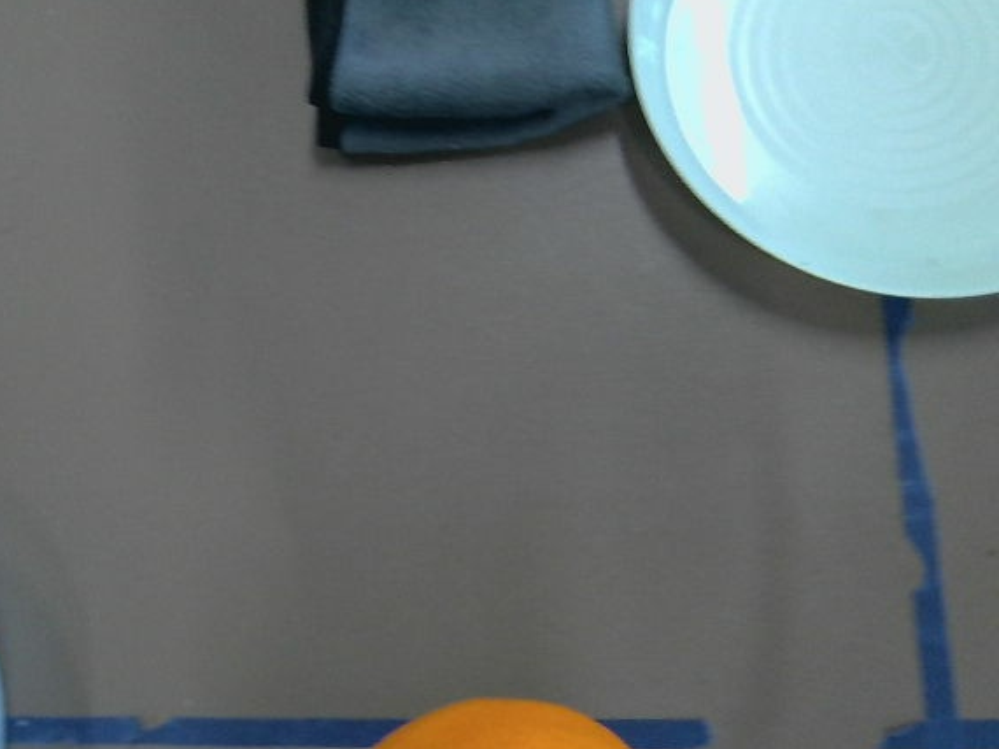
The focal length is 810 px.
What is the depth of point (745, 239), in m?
0.283
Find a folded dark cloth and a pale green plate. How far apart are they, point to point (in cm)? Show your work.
Folded dark cloth: at (465, 62), depth ≈ 28.4 cm
Pale green plate: at (859, 132), depth ≈ 28.1 cm
Difference in the image plane ≈ 13.9 cm
Depth difference = 28.4 − 28.1 = 0.3 cm
Straight-line distance = √(difference in the image plane² + depth difference²) = √(13.9² + 0.3²) = 13.9 cm
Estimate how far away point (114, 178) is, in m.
0.311
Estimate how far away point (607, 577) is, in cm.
27.6
